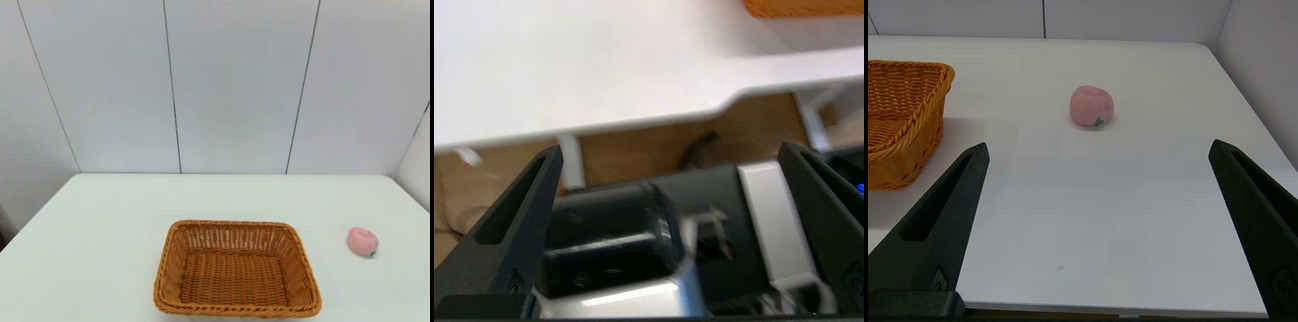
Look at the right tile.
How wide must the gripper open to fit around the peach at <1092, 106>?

6.2 centimetres

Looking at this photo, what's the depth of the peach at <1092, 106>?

38.7 centimetres

